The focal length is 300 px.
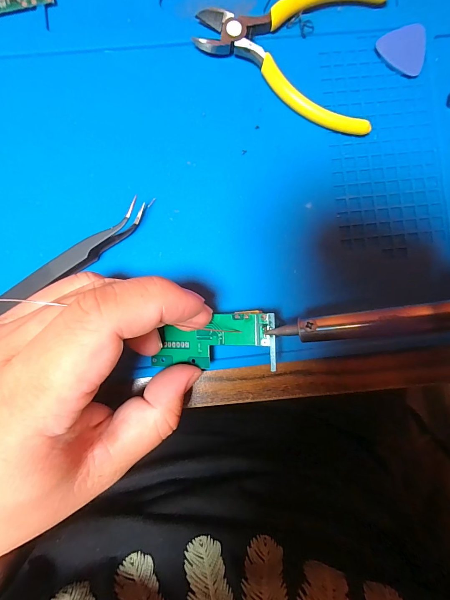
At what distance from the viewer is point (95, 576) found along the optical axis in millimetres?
202

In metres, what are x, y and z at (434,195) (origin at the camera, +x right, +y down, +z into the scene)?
(0.123, -0.061, 0.176)

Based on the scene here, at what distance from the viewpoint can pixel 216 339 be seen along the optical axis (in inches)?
6.15

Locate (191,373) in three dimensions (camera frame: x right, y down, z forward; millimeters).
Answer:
(-17, 37, 152)

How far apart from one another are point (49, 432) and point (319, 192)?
17.2cm

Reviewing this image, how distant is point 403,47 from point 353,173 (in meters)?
0.081

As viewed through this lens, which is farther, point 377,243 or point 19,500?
point 377,243

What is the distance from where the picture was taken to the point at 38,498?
107 mm

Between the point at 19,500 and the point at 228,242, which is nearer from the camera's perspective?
the point at 19,500

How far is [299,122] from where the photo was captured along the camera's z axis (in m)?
0.173

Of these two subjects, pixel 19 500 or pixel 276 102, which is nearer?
pixel 19 500

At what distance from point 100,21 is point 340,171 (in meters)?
0.164

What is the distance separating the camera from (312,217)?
0.173m

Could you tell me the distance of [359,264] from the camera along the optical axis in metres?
0.172

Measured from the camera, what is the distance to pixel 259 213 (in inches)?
6.78

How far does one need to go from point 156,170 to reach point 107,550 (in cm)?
26.2

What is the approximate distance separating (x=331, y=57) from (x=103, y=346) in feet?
0.668

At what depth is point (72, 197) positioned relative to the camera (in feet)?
0.570

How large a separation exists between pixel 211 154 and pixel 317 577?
0.881 ft

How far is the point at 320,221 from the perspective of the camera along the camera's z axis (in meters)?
0.173

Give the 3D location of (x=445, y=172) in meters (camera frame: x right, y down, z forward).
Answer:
(0.130, -0.075, 0.176)
